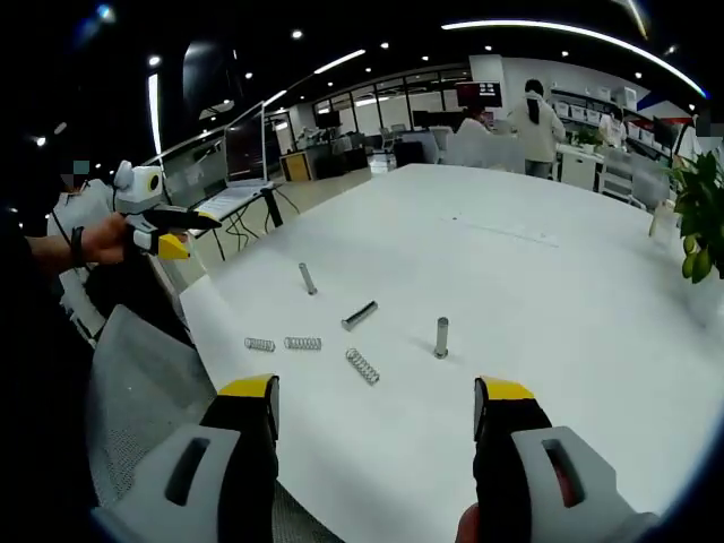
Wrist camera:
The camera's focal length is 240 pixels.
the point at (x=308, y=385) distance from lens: 25.8 cm.
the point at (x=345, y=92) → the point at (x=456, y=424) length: 679.3 cm.
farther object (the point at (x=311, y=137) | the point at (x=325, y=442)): The point at (x=311, y=137).
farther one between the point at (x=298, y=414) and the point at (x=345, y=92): The point at (x=345, y=92).
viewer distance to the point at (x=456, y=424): 19.1 cm.
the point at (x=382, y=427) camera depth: 20.5 cm.
